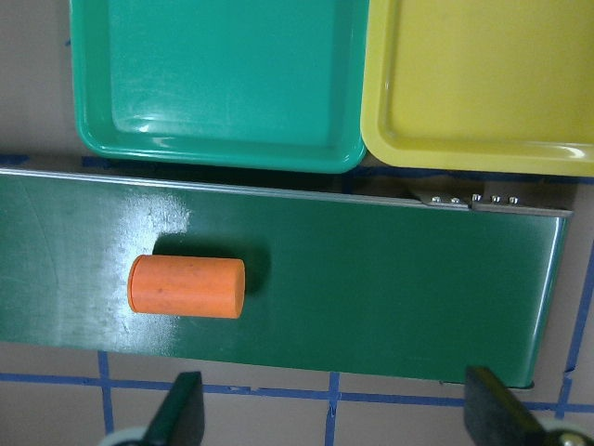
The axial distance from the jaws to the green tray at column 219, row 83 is 23.8 centimeters.
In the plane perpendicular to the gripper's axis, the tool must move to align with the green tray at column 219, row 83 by 8.2 centimeters left and 15.5 centimeters up.
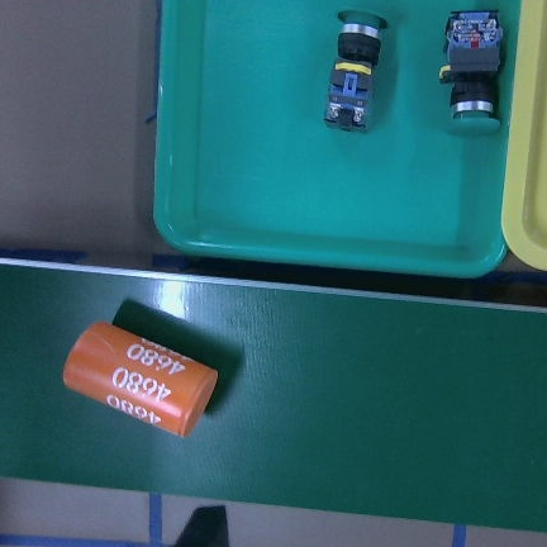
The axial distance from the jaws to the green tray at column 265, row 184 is 28.9 centimeters.
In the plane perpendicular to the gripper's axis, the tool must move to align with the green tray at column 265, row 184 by 8.3 centimeters left and 11.5 centimeters up.
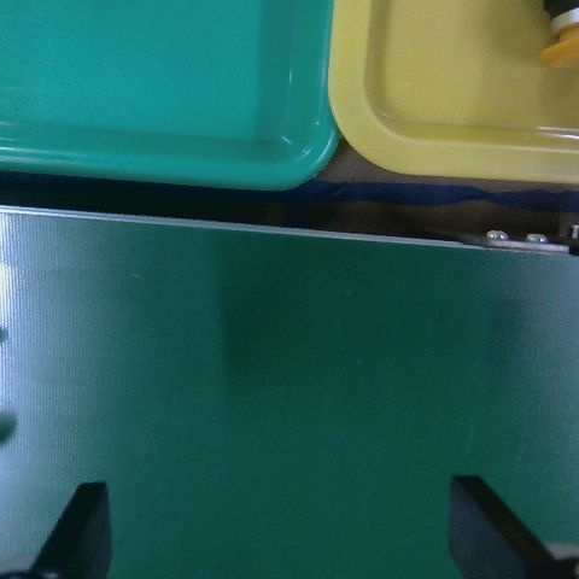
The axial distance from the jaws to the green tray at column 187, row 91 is 10.0 centimeters.
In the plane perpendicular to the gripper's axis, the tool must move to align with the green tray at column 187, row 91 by 3.2 centimeters left and 13.4 centimeters up.
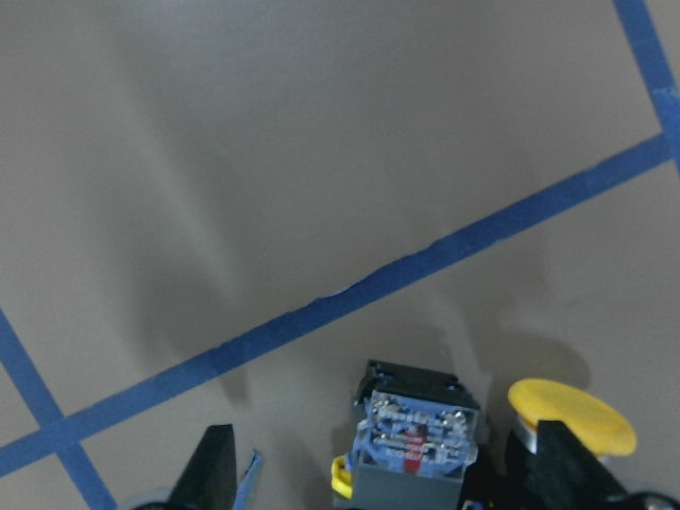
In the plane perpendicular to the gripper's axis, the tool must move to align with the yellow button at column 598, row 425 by 6.4 centimeters right and 0.8 centimeters up.
